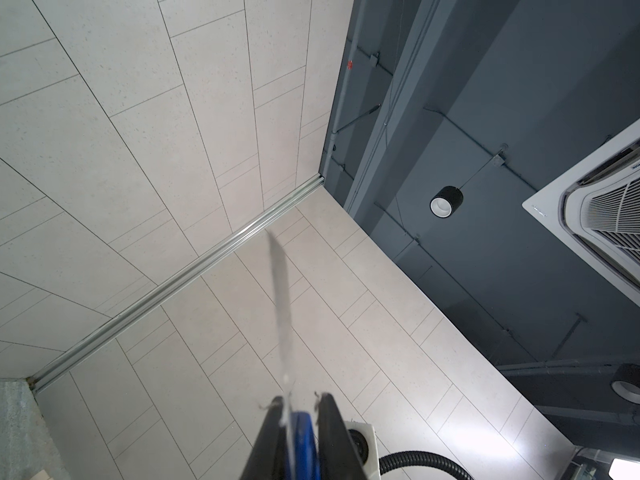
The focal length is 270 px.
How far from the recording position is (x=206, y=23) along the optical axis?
379mm

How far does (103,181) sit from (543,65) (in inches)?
83.98

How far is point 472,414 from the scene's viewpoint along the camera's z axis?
2.302 ft

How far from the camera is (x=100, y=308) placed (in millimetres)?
607

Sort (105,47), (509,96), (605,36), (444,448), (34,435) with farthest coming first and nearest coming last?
1. (509,96)
2. (605,36)
3. (444,448)
4. (34,435)
5. (105,47)

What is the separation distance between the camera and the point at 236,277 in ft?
2.56

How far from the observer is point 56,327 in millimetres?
548

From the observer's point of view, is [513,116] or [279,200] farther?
[513,116]

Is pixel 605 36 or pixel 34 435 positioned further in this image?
pixel 605 36

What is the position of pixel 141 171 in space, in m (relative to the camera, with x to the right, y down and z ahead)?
(-0.315, -0.111, 0.455)

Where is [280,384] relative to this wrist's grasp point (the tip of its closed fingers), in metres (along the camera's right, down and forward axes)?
(-0.100, 0.301, 0.592)

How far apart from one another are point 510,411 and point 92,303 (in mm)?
1076

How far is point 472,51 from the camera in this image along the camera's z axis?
1.82 metres

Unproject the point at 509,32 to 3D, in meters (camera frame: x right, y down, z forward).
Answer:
(1.058, -1.085, 1.651)

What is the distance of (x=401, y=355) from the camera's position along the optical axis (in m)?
0.74

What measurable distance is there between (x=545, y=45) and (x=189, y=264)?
6.729 ft

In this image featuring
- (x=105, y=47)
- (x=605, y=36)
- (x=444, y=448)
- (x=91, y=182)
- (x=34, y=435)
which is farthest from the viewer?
(x=605, y=36)

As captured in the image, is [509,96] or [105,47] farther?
[509,96]

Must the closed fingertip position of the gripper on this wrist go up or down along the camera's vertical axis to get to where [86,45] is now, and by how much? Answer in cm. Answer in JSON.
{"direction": "up", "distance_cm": 26.6}

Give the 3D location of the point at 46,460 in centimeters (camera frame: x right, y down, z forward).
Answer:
(-54.6, 40.9, 47.1)

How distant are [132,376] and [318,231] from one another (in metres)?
0.63

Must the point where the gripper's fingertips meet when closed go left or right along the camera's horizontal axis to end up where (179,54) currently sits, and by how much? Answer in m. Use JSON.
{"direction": "left", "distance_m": 0.193}

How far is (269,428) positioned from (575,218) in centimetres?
169.3

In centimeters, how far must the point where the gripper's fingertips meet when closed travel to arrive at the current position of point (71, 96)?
44.1

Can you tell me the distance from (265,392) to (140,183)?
0.54m

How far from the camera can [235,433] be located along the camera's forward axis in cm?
62.6

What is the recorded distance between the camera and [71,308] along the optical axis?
0.54 metres
